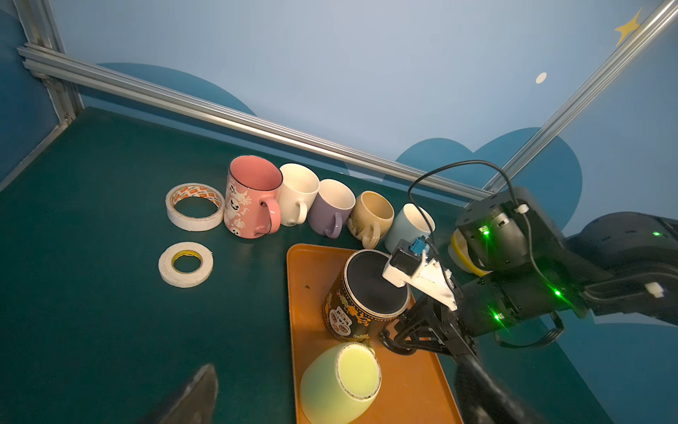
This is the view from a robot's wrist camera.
Question: To place the green mug at 341,385 at the orange tray at 315,278, would a person move it down or up in the picture?
Answer: up

Question: Is the black mug at 367,289 too far for the gripper's fingertips, given they can travel 50 cm at most? Return a boolean.
Answer: false

Question: camera-relative depth of the green mug at 341,385 versus the orange tray at 315,278: farther or closer?
Answer: closer

Question: Holding the gripper in place, would the orange tray at 315,278 need a rightward shift to come in line with it? Return a boolean.
Answer: true

